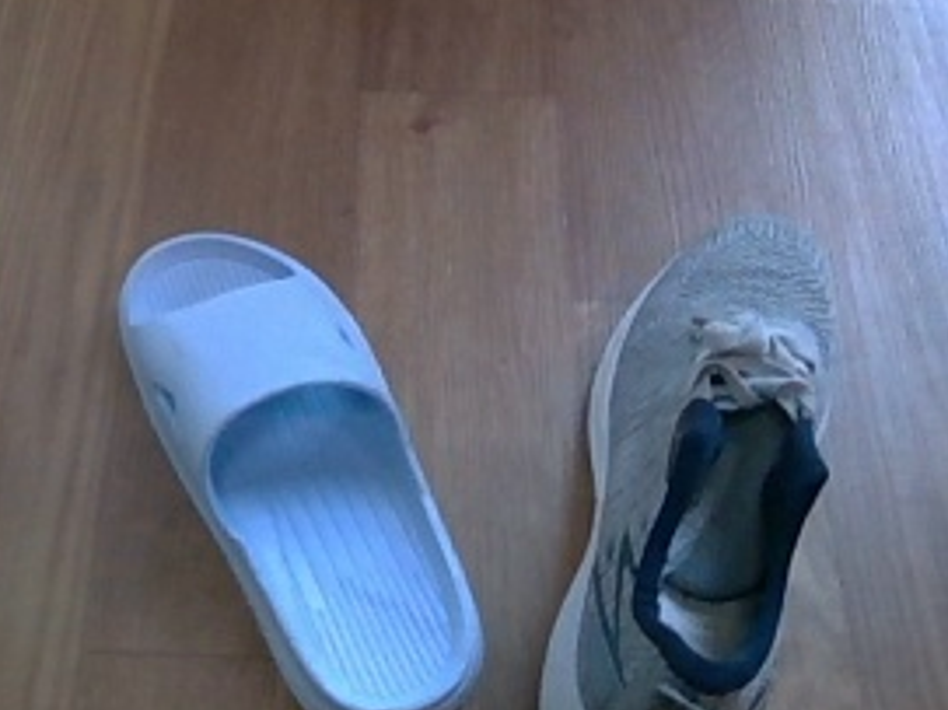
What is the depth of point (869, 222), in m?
0.714
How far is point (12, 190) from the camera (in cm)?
70.1
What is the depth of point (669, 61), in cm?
76.8
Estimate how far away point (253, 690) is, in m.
0.553
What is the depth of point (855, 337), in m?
0.669
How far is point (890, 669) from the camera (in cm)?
57.1
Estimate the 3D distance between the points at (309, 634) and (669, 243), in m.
0.266
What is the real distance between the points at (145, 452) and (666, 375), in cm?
23.3
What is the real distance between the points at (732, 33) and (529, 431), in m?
0.282
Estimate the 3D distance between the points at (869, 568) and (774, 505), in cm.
11.0
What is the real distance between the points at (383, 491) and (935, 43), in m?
0.436
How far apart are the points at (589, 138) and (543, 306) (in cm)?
10.8
